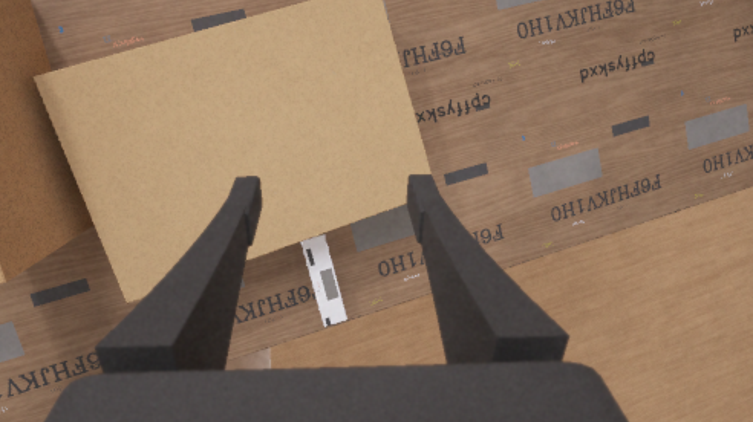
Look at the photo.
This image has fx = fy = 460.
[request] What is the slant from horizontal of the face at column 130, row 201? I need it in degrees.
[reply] approx. 0°
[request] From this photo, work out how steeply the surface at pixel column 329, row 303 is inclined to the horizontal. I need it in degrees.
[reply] approx. 0°
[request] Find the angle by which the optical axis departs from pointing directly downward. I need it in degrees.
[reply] approx. 18°
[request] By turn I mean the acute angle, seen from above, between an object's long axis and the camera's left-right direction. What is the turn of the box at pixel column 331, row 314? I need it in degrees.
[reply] approx. 76°
